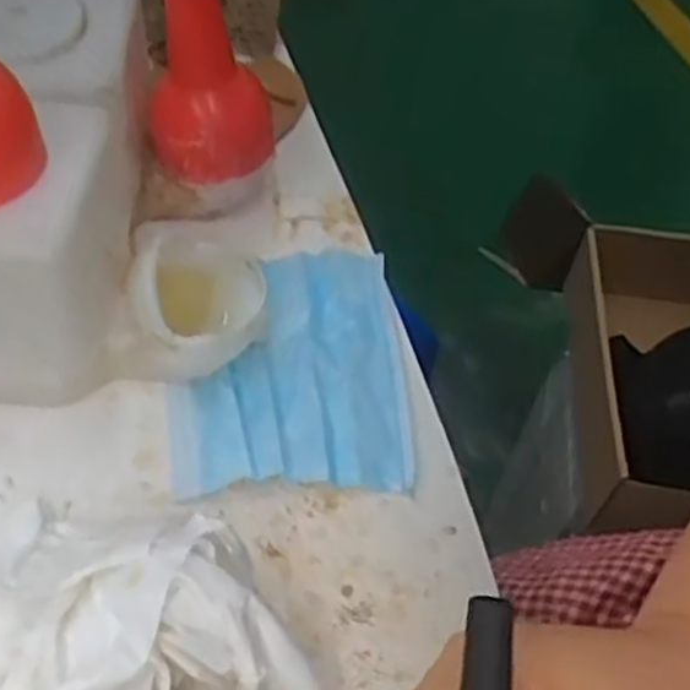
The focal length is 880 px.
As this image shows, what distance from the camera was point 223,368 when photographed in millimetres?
440

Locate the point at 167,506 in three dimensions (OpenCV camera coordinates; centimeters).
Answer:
(-8.2, 7.5, 40.3)

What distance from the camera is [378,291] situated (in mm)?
490

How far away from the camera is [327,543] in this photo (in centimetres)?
40.2

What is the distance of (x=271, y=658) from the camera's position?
333 mm

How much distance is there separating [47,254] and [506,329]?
3.428 ft

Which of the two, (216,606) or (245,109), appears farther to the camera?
(245,109)

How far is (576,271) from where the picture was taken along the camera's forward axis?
91.8 cm

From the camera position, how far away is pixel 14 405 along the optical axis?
1.401 feet

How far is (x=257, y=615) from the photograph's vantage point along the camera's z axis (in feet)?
1.094

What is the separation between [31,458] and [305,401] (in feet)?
0.444

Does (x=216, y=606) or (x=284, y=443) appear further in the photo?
(x=284, y=443)

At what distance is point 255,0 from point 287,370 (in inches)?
11.29

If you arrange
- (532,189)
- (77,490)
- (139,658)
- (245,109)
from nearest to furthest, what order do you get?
(139,658) < (77,490) < (245,109) < (532,189)

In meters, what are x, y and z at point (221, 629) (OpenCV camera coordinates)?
(-0.046, 0.105, 0.324)

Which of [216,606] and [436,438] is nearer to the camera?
[216,606]

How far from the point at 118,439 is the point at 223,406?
0.177ft

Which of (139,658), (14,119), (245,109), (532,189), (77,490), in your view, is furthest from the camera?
(532,189)

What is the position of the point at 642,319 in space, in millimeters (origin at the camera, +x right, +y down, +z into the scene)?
(287, -25, 873)

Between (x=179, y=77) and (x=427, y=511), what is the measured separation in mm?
264

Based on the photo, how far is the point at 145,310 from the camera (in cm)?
41.7

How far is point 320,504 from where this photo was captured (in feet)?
1.353

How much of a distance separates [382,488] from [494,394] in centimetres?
90.3
